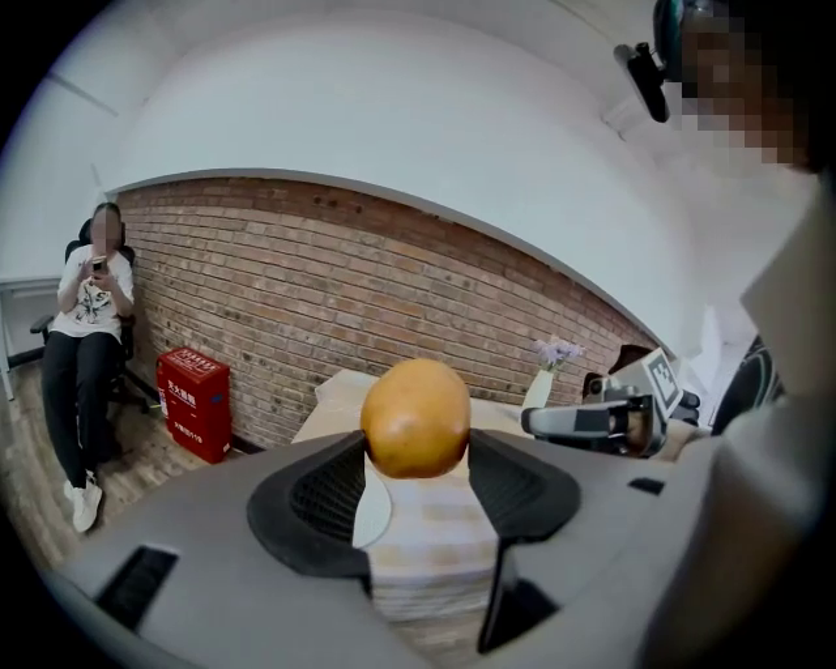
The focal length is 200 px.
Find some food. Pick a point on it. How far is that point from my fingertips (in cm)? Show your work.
Where the fingertips would meet: at (431, 424), depth ≈ 11.0 cm
Food: at (416, 412), depth ≈ 9.3 cm
Forward = object depth - fingertip depth = 9.3 - 11.0 = -1.7 cm
Right of the fingertips ≈ -0.9 cm
Down from the fingertips ≈ -1.5 cm
Distance = sqrt(forward^2 + right^2 + down^2) = sqrt((-1.7)^2 + (-0.9)^2 + (-1.5)^2) = 2.4 cm
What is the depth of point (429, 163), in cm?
62.0
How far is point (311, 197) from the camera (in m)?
0.704
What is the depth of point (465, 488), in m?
0.311
